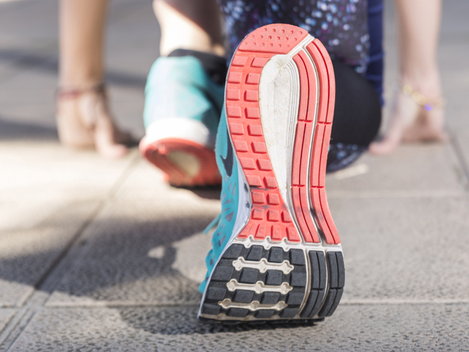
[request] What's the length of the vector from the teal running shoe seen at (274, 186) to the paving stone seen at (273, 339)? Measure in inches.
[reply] 4.5 inches
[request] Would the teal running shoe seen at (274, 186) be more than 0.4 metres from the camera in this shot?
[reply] yep
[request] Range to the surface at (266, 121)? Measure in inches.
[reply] 24.9 inches
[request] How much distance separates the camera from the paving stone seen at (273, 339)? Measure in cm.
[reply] 64.8 centimetres
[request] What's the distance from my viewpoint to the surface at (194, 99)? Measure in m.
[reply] 0.774 metres
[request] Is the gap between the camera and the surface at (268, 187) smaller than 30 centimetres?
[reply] nope
